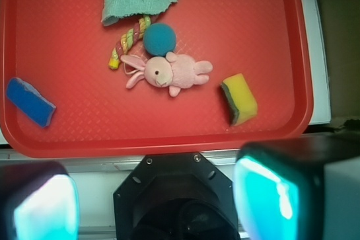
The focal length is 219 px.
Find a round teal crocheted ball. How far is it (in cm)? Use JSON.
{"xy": [160, 39], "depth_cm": 27.8}
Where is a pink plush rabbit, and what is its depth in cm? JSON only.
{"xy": [171, 73], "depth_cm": 27.7}
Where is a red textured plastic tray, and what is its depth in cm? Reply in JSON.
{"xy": [234, 15], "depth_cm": 29.9}
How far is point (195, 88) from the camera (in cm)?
29.2
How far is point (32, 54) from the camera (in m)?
0.287
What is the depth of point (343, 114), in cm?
28.8
